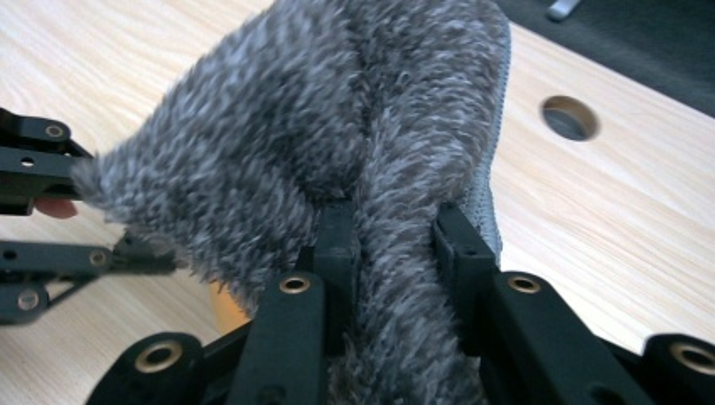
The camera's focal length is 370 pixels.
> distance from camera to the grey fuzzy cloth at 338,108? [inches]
4.0 inches
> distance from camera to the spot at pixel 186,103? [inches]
3.7 inches
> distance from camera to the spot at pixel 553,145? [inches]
11.4 inches
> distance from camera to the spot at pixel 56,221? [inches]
9.0 inches
